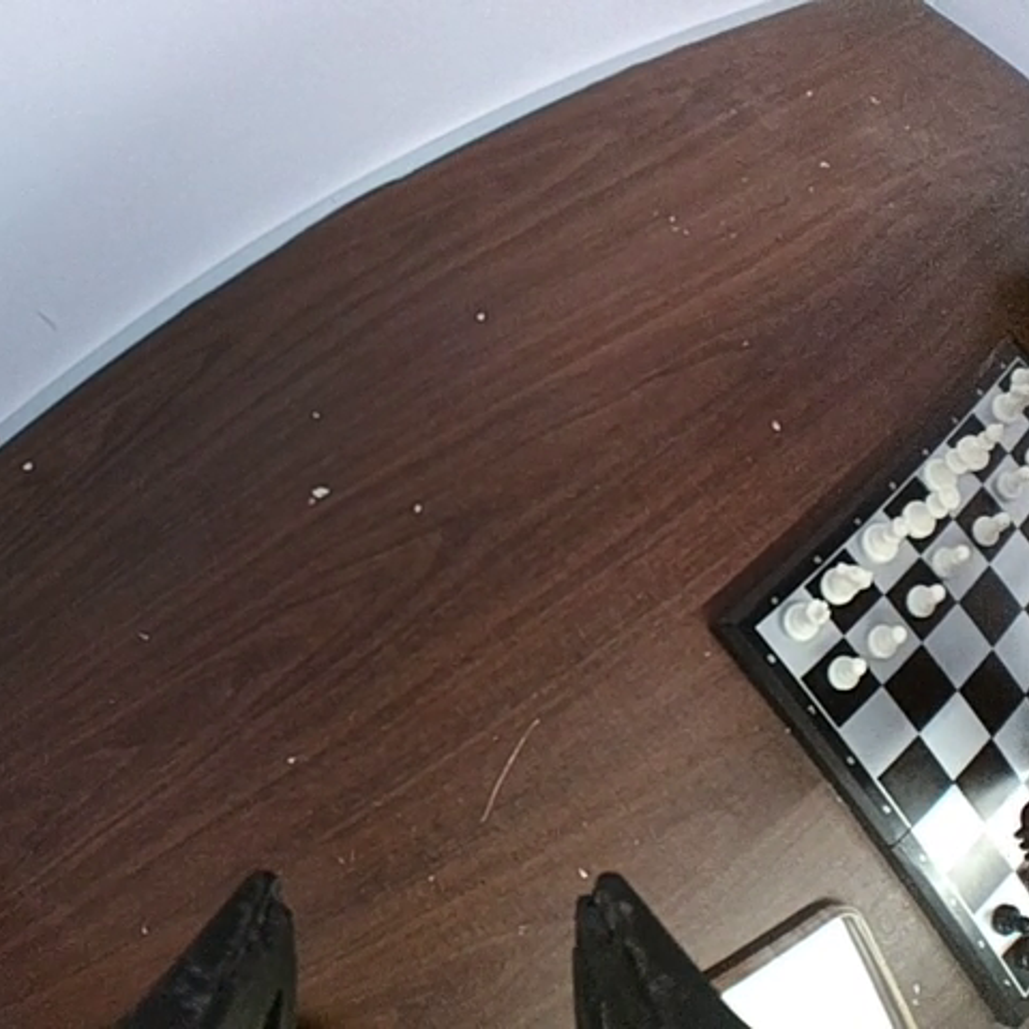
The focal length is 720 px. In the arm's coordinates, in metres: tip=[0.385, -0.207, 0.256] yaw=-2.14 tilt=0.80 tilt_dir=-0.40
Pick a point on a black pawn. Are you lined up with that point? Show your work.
Black pawn: at (1004, 916)
Where the gripper would land if lowered straight down: (520, 830)
Offset right in the picture ≈ 0.245 m
Offset up in the picture ≈ -0.070 m
Picture right, in the arm's axes = (cos(yaw), sin(yaw)) = (cos(-2.14), sin(-2.14)) = (-0.539, -0.842)
Picture up, in the arm's axes = (-sin(yaw), cos(yaw)) = (0.842, -0.539)
Move = offset right × picture right + offset up × picture up = 0.245 × (-0.539, -0.842) + (-0.070) × (0.842, -0.539) = (-0.191, -0.169) m
Target = tip + move = (0.385, -0.207) + (-0.191, -0.169) = (0.194, -0.376) m
Length of the move = √((-0.191)² + (-0.169)²) = 0.255 m
Lined up (within 0.02 m)? 0.255 ≥ 0.02, so no
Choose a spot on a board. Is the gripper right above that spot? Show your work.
Board: at (925, 749)
Where the gripper would land if lowered straight down: (520, 830)
Offset right in the picture ≈ 0.200 m
Offset up in the picture ≈ 0.021 m
Picture right, in the arm's axes = (cos(yaw), sin(yaw)) = (cos(-2.14), sin(-2.14)) = (-0.539, -0.842)
Picture up, in the arm's axes = (-sin(yaw), cos(yaw)) = (0.842, -0.539)
Move = offset right × picture right + offset up × picture up = 0.200 × (-0.539, -0.842) + 0.021 × (0.842, -0.539) = (-0.090, -0.180) m
Target = tip + move = (0.385, -0.207) + (-0.090, -0.180) = (0.295, -0.387) m
Length of the move = √((-0.090)² + (-0.180)²) = 0.201 m
Lined up (within 0.02 m)? 0.201 ≥ 0.02, so no
